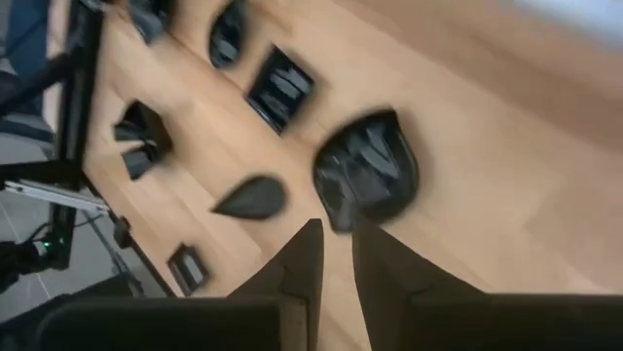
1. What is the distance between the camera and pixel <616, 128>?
19.2 centimeters
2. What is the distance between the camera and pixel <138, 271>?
225.4 centimeters
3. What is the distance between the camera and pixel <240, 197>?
33.5 centimeters
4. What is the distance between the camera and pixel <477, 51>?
22.4 centimeters
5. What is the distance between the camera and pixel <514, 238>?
23.0 centimeters
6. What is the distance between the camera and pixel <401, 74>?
24.7 centimeters
